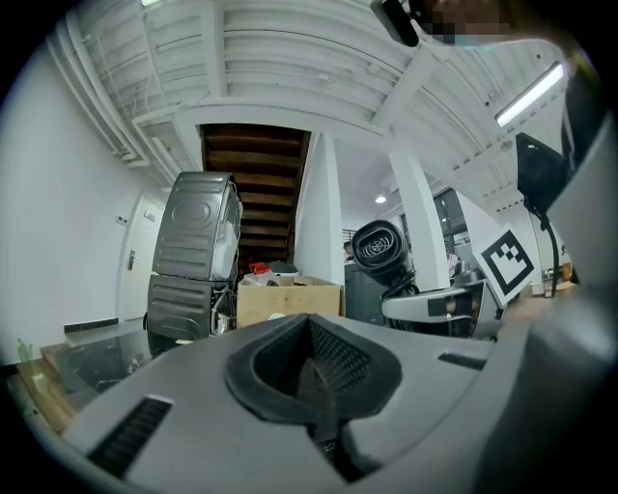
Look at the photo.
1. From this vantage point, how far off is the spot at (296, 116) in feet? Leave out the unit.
3.7
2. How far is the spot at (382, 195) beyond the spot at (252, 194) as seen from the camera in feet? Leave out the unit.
11.1
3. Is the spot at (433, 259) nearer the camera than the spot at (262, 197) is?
yes
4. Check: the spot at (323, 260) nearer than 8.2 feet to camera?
yes
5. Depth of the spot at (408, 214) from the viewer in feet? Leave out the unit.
4.2
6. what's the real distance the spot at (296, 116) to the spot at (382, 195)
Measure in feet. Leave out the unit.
17.1
